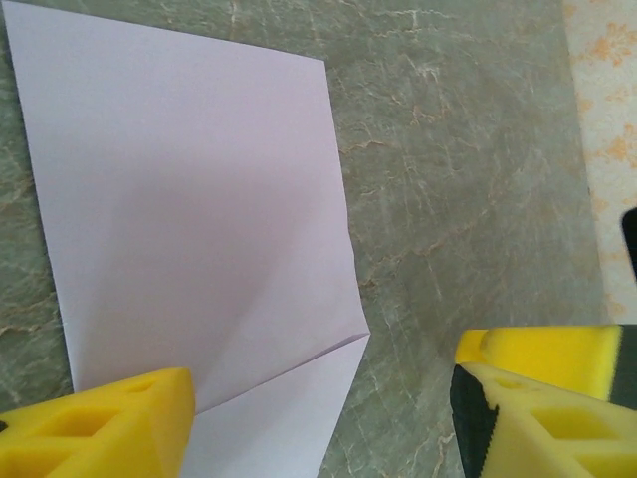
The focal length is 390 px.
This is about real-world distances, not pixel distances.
Operator: Next, the distance between pixel (308, 386) and pixel (347, 462).
Robot: About 35 mm, straight-line.
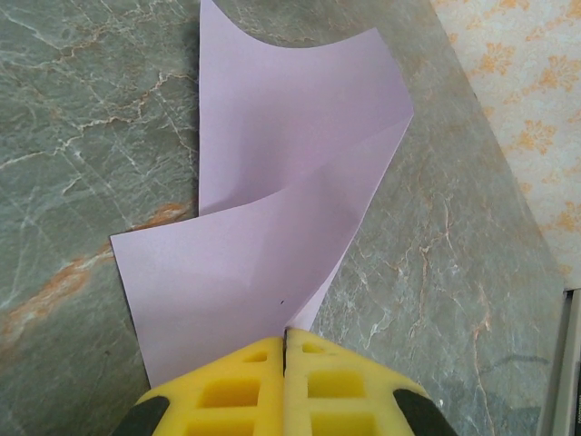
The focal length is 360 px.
Operator: Next, the distance between pixel (367, 220) and pixel (45, 142).
Robot: About 139 mm, straight-line.
